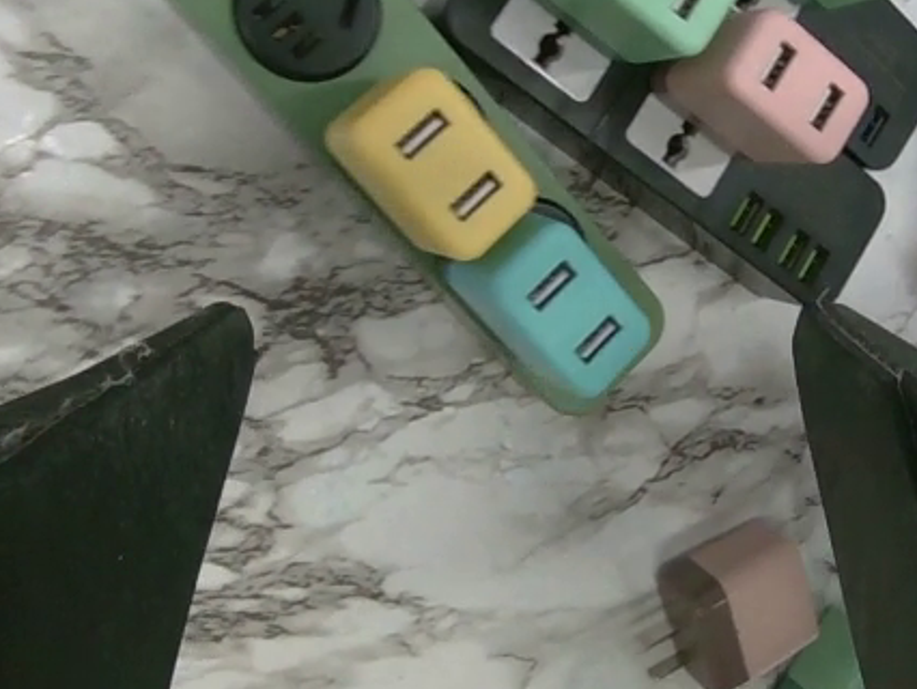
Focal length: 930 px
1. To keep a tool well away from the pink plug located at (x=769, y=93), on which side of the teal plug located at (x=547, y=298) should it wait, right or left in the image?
left
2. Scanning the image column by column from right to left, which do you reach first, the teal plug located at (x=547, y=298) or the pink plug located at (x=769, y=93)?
the pink plug
